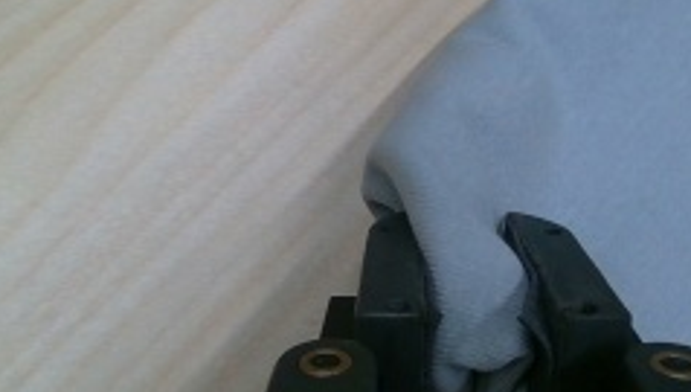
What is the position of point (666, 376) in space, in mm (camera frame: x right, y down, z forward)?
(35, 20, 65)

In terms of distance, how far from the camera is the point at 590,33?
0.137 meters

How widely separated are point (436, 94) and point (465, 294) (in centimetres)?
4.3

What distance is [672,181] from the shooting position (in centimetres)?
12.5

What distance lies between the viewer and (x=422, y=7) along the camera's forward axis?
0.149m

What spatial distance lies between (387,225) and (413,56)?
59 mm

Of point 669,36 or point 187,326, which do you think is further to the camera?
point 669,36

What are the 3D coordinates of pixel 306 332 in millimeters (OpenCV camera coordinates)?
(-7, 25, 117)

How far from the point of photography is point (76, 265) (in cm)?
11.9

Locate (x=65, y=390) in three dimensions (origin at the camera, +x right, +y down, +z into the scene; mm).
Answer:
(-47, 33, 110)

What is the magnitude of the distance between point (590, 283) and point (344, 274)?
2.11 inches

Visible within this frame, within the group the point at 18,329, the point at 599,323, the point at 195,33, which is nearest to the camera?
the point at 599,323

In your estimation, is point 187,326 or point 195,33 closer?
point 187,326

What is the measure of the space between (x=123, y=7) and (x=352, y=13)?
0.160 feet

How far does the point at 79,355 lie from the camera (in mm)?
112

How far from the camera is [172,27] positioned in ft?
0.461

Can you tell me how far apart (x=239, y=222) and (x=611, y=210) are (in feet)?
0.237

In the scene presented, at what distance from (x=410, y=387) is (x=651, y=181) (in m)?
0.078

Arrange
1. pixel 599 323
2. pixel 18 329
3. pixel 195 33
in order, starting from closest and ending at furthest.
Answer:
pixel 599 323
pixel 18 329
pixel 195 33

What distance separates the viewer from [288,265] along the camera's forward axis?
121 millimetres

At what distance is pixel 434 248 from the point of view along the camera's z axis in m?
0.089

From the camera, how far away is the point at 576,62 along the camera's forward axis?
0.437 ft

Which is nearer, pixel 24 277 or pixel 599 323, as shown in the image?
pixel 599 323
